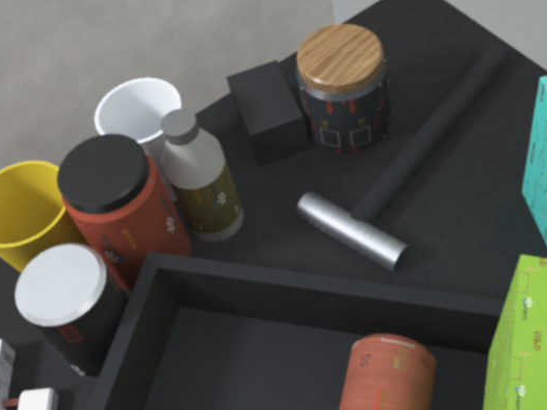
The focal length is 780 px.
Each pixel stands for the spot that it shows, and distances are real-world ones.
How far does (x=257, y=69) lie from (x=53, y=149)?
37.1cm

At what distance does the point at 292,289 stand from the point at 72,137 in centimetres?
53.0

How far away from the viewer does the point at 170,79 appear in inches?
42.76

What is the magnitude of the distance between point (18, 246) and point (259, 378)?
0.23 m

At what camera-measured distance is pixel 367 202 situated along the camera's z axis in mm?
722

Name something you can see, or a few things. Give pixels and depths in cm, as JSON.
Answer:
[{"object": "cup", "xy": [22, 213], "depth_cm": 74.7}, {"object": "bottle", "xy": [200, 177], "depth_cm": 67.4}, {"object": "jar", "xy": [120, 205], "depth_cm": 62.7}]

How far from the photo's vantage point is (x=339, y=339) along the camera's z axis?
2.211 ft

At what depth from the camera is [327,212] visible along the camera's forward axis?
2.368 feet

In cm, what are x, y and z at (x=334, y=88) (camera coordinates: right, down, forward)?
(5.6, -10.6, 71.1)

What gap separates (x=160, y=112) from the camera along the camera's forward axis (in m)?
0.77

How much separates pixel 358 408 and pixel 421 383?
5.2cm

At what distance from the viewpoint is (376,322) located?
645 millimetres

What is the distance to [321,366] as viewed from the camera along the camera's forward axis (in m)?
0.66

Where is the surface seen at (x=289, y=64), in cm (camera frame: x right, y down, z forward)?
(1.8, -15.8, 87.6)

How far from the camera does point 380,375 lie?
0.58m
